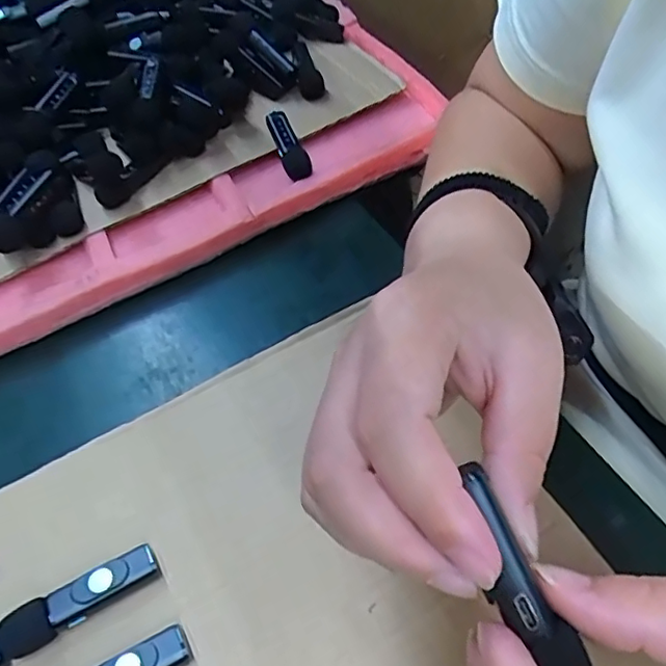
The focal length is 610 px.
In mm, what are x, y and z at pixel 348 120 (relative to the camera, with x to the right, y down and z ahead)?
(12, -167, 471)

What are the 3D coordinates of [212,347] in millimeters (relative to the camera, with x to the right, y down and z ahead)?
(-75, 9, 378)

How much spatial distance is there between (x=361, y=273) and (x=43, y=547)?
0.23 m

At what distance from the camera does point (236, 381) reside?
13.09 inches

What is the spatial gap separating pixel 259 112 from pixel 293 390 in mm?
251

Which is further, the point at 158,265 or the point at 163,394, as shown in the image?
the point at 158,265

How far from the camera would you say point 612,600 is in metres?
0.15

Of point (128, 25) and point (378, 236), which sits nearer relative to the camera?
point (378, 236)

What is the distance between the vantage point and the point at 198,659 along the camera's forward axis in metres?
0.26

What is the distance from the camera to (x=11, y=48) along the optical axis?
18.03 inches

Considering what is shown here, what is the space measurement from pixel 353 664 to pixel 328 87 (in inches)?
15.87

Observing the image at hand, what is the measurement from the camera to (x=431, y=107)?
487 millimetres

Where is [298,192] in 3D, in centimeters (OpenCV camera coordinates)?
(-2.4, -9.8, 42.3)

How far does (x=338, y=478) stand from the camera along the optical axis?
162 mm

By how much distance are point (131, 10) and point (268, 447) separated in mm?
373

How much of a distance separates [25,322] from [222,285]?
12.2 centimetres

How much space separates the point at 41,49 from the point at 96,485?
340 mm

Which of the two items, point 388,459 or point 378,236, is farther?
point 378,236

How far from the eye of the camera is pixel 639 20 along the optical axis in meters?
0.22

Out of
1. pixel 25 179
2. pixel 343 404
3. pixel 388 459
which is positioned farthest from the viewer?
pixel 25 179

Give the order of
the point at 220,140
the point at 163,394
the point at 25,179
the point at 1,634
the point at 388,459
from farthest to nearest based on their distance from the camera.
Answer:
1. the point at 220,140
2. the point at 25,179
3. the point at 163,394
4. the point at 1,634
5. the point at 388,459

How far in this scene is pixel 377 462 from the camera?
152 mm

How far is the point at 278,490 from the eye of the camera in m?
0.29
